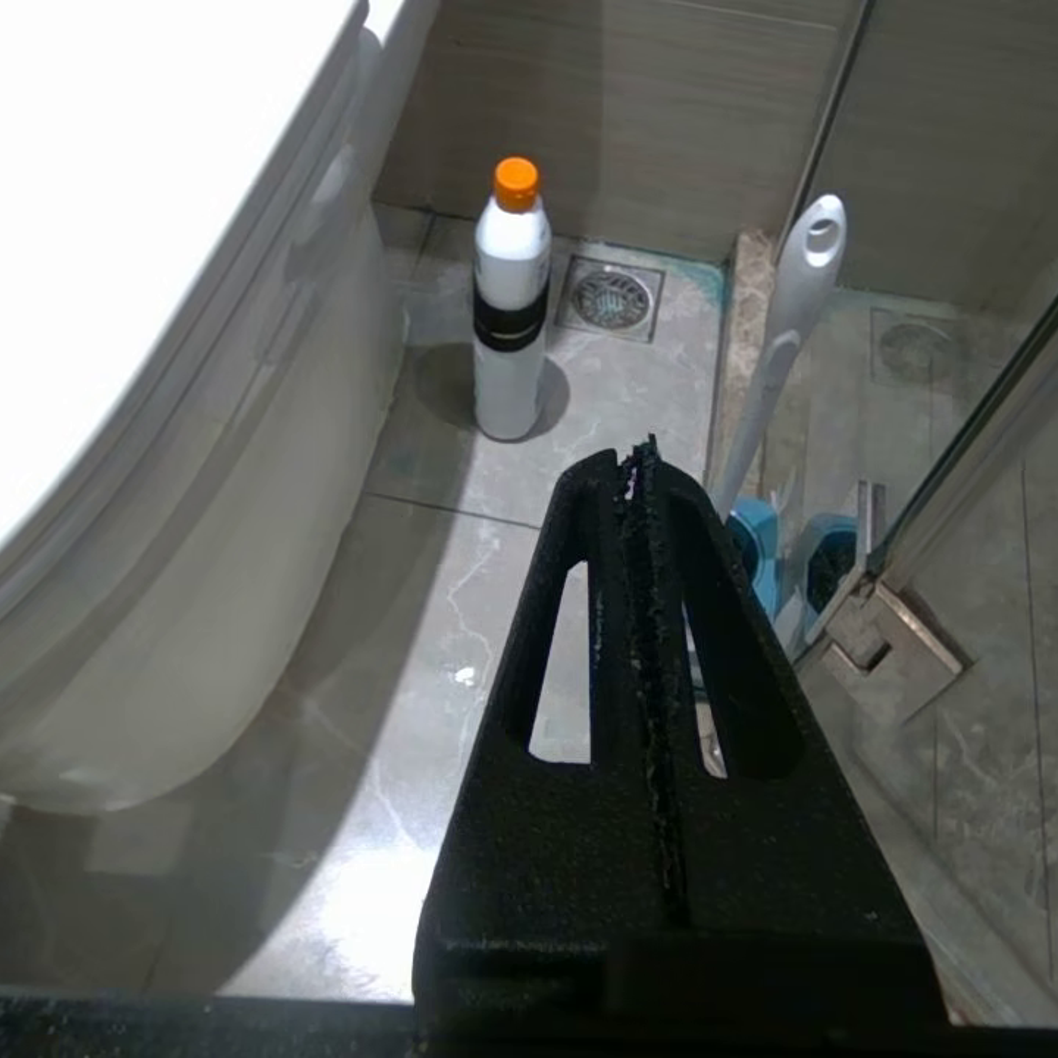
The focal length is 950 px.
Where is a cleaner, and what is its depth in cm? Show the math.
Position in the image: (512, 225)
Endpoints: (473, 297), (546, 300)
Size in pixels = sqrt((546 - 473)**2 + (300 - 297)**2) = 73 px
Real size ~ 5.7 cm
Distance from the camera = focal length * real size / size in pixels = 950 * 5.7 / 73 = 74.2 cm
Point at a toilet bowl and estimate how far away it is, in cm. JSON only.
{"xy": [94, 409], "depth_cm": 38.2}
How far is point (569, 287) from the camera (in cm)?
95.4
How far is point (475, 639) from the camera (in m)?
0.777
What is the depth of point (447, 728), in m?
0.744
